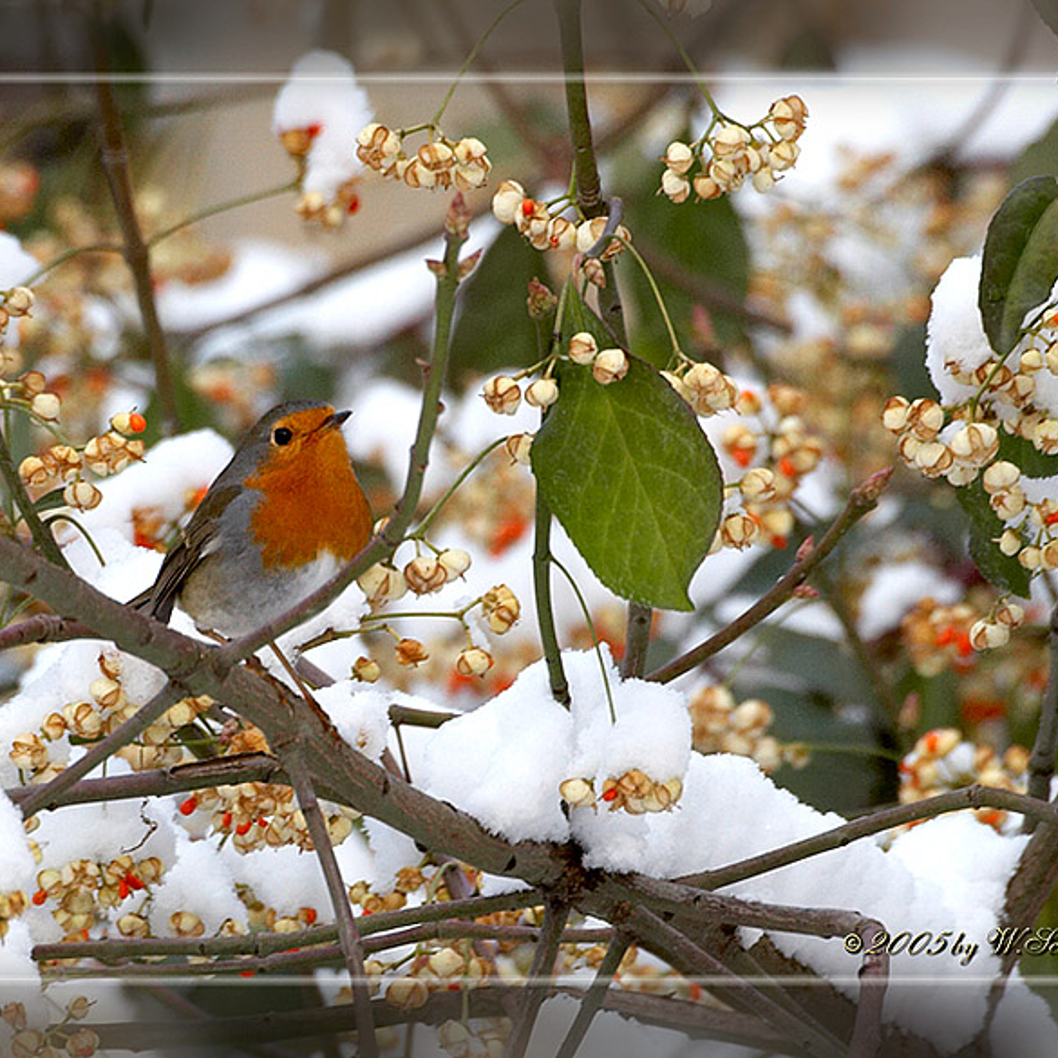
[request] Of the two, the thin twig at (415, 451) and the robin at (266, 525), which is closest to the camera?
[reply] The thin twig.
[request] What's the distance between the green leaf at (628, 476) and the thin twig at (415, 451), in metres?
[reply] About 0.156 metres.
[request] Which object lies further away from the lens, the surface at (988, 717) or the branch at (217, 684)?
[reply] The surface at (988, 717).
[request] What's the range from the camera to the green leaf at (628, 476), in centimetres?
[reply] About 91.7 centimetres.
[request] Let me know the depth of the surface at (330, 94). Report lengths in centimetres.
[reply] About 110.3 centimetres.
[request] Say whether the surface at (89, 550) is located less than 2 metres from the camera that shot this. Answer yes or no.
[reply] Yes.
